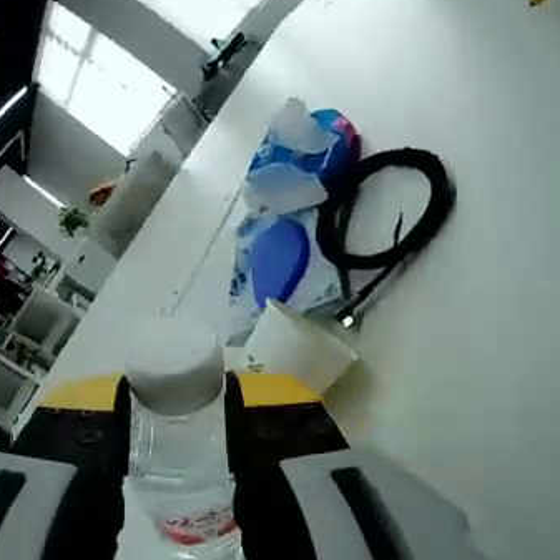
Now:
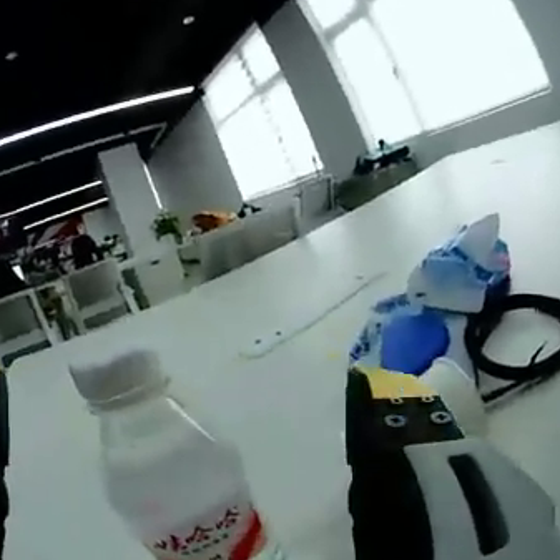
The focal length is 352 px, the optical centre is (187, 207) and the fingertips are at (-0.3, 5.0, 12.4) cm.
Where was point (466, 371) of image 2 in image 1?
[332, 275]
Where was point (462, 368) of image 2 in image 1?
[328, 271]
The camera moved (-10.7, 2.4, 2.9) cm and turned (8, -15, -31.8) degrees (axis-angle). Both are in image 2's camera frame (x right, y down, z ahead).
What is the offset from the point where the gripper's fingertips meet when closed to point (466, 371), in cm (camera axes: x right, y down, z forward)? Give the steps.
In image 1: (332, 275)
Lens distortion: too large to triangulate
Estimated depth ≈ 20.0 cm
Right of the camera ≈ 23.3 cm
Down from the camera ≈ 13.7 cm
Offset = (right, down, depth) − fingertips = (23.3, 13.7, 20.0) − (-0.3, 5.0, 12.4) = (23.6, 8.7, 7.6) cm
Is that point where the fingertips would close? no
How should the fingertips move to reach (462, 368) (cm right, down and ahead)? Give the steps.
In image 1: (328, 271)
Lens distortion: too large to triangulate
Estimated depth ≈ 20.7 cm
Right of the camera ≈ 23.5 cm
Down from the camera ≈ 13.7 cm
Offset = (right, down, depth) − fingertips = (23.5, 13.7, 20.7) − (-0.3, 5.0, 12.4) = (23.8, 8.7, 8.3) cm
Is that point where the fingertips would close? no
